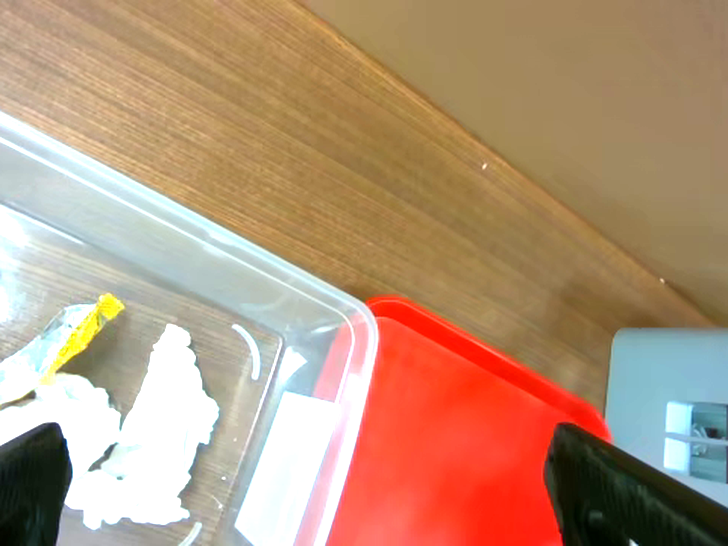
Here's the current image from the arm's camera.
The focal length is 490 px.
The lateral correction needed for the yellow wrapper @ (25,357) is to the left.
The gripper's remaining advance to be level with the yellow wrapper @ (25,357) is thirteen centimetres.
